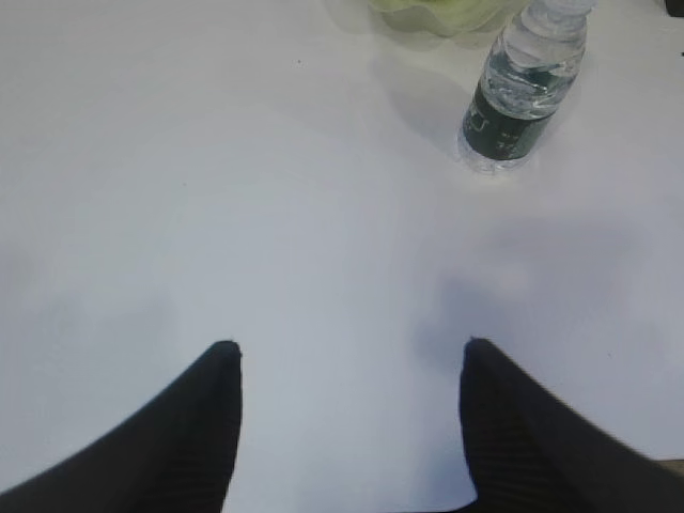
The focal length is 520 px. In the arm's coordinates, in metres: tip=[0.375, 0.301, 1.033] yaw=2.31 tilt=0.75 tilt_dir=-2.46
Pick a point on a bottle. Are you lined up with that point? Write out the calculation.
Bottle: pixel (530, 72)
Spot straight below the gripper: (328, 424)
Error right in the picture: about 0.118 m
Error up in the picture: about 0.201 m
Picture right, in the arm's axes = (cos(yaw), sin(yaw)) = (cos(2.31), sin(2.31)) = (-0.674, 0.739)
Picture up, in the arm's axes = (-sin(yaw), cos(yaw)) = (-0.739, -0.674)
Move = error right * picture right + error up * picture up = 0.118 * (-0.674, 0.739) + 0.201 * (-0.739, -0.674) = (-0.228, -0.048) m
Goal = tip + move = (0.375, 0.301) + (-0.228, -0.048) = (0.147, 0.253) m
Length of the move = sqrt((-0.228)^2 + (-0.048)^2) = 0.233 m
Lined up (within 0.02 m)? 0.233 >= 0.02, so no
